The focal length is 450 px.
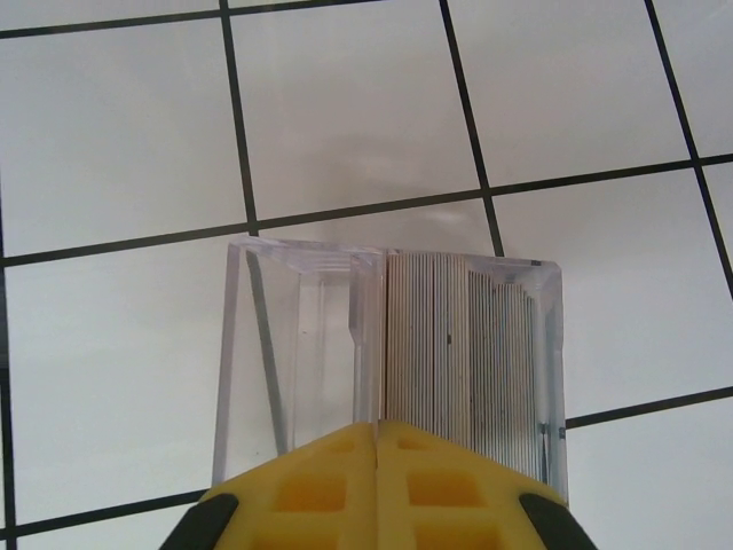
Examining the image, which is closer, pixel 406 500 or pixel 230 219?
pixel 406 500

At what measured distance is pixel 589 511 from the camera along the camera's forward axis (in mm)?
176

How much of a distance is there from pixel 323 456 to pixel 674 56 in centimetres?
24.5

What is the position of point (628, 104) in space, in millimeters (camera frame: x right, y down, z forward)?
(121, -81, 206)

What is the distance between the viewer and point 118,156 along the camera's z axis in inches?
7.37

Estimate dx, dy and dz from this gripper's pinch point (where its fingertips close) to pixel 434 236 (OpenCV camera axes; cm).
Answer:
(2.7, -5.3, 9.7)

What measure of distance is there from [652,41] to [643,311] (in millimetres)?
129

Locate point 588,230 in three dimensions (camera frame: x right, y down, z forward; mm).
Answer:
(96, -21, 195)

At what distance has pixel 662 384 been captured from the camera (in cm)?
18.6

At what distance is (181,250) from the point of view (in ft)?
0.599

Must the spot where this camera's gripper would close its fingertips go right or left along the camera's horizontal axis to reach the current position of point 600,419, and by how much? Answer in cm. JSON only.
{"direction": "right", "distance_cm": 9.3}

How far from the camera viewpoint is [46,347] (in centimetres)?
17.3

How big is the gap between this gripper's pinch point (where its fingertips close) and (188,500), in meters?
0.112

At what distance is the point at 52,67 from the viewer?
19.1cm

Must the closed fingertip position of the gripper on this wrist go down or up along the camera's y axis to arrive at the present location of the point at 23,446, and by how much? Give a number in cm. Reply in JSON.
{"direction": "down", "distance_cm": 2.8}

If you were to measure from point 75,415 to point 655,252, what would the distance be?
24.6 cm

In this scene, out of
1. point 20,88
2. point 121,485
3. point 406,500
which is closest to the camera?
point 406,500

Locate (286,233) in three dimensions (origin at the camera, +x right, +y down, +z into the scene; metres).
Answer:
(-0.033, -0.019, 0.187)

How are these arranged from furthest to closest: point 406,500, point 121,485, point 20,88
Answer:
point 20,88 → point 121,485 → point 406,500

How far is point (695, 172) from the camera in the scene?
0.203 meters

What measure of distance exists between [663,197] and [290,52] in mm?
178

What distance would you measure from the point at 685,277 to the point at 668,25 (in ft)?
0.401

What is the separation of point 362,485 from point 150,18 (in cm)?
21.8

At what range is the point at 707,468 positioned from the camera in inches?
7.15

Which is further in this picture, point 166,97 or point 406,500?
point 166,97

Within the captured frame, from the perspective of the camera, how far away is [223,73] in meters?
0.196
